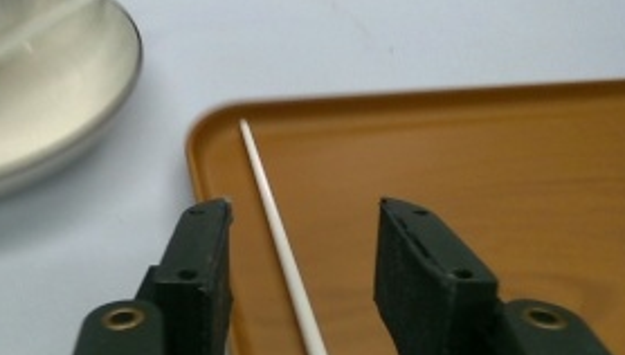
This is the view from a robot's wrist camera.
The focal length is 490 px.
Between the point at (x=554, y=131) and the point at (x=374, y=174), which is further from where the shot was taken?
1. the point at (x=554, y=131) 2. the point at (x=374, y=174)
1.
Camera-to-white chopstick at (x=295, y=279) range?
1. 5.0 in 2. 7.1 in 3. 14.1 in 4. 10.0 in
2.
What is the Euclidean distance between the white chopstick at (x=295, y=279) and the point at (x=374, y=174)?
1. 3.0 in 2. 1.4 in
1.
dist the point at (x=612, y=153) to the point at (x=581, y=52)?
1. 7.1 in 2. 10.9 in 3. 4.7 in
3.
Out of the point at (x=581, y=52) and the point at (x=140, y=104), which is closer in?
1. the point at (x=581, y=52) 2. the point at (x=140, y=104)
2.
